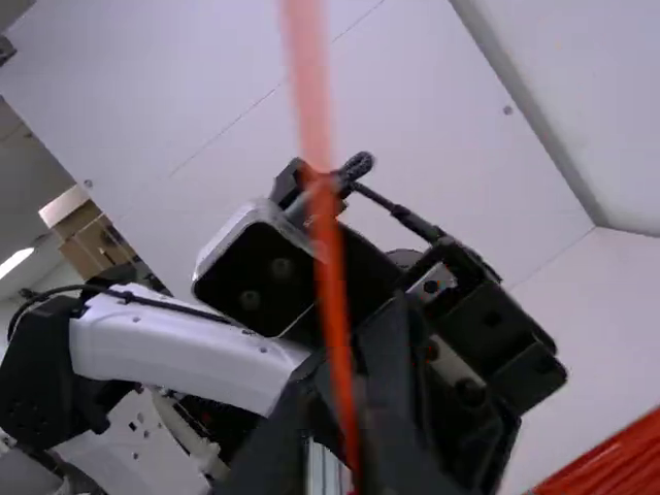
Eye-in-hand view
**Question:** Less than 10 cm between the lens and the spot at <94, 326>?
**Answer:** no

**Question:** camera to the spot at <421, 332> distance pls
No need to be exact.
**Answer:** 14 cm

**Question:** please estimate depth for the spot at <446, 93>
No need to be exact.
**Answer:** 76 cm

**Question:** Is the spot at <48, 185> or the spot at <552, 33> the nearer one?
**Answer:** the spot at <552, 33>

